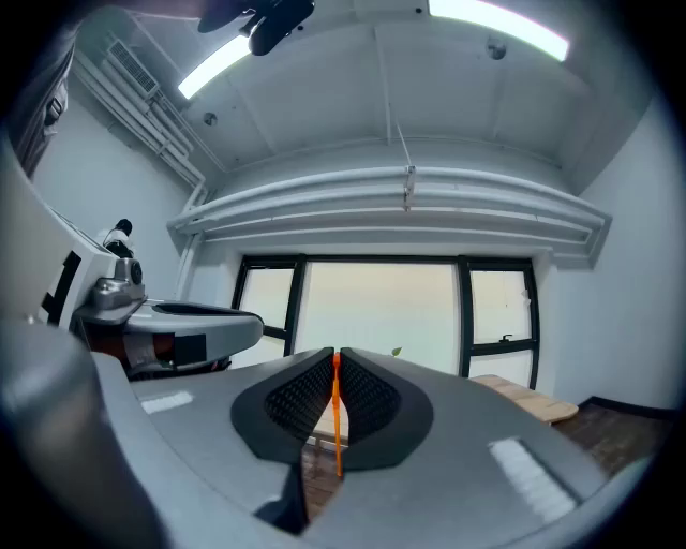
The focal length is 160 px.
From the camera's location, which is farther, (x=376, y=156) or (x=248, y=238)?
(x=248, y=238)

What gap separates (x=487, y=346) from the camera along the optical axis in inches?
42.77

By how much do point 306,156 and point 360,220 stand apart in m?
1.246

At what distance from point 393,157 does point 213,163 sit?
276.0 centimetres

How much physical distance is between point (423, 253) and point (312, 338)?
4.502 ft

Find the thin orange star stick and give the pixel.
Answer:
(337,418)

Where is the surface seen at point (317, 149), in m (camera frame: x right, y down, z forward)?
(-0.315, -1.561, 1.777)

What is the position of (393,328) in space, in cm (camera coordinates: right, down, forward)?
(47.3, 52.5, 141.2)

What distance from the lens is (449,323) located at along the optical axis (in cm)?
130.3

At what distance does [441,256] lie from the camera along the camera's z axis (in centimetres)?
145.0

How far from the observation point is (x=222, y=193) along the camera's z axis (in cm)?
202.3

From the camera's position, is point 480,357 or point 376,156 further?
point 376,156

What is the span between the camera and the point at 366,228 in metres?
1.414

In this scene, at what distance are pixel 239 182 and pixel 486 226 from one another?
3060 millimetres

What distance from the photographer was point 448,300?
4.477 ft

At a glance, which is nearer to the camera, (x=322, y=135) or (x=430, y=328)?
(x=430, y=328)

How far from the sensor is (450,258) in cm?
142.1

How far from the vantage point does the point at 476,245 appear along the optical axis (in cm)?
114.0
